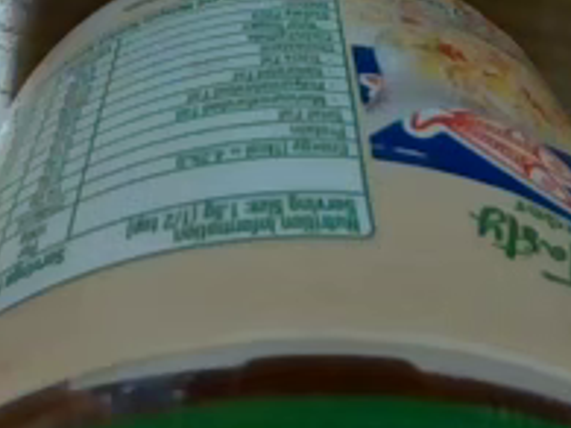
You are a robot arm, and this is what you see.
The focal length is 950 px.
the point at (367, 259) depth value (inches) ... 2.5
extra depth of the point at (16, 36) over the point at (338, 150) (inches) ... 1.3
distance from camera to the point at (133, 206) (inches) ... 2.7
the point at (10, 306) distance from viewpoint (inches) ... 2.6
the point at (133, 206) to the point at (335, 235) dist (inches) ... 0.6
the point at (305, 256) distance to camera (inches) ... 2.5
the point at (335, 235) distance to camera (inches) ... 2.5
Euclidean distance the point at (10, 306) to the point at (305, 256) (inches) ... 0.8
